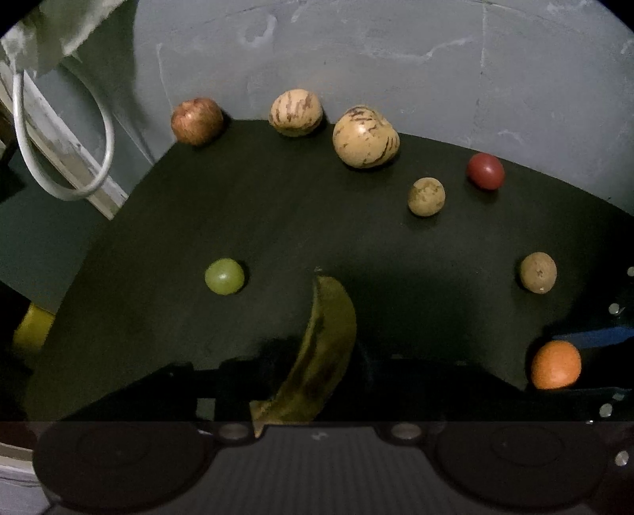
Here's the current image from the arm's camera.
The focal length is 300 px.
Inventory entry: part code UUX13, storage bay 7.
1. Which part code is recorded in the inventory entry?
UUX13
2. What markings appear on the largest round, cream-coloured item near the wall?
Dark streaks
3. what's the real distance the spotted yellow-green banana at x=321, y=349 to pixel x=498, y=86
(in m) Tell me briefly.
The distance of the spotted yellow-green banana at x=321, y=349 from pixel x=498, y=86 is about 0.232 meters.
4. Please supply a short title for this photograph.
Assorted Produce on a Dark Surface
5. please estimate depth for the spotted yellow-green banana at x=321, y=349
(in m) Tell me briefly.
The spotted yellow-green banana at x=321, y=349 is at a depth of 0.144 meters.
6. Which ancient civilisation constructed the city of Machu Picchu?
The Inca
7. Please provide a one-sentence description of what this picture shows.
Several pieces of produce, including a banana and various round items, are spread over a dark surface beside a grey wall, with part of a gripper visible at the bottom.
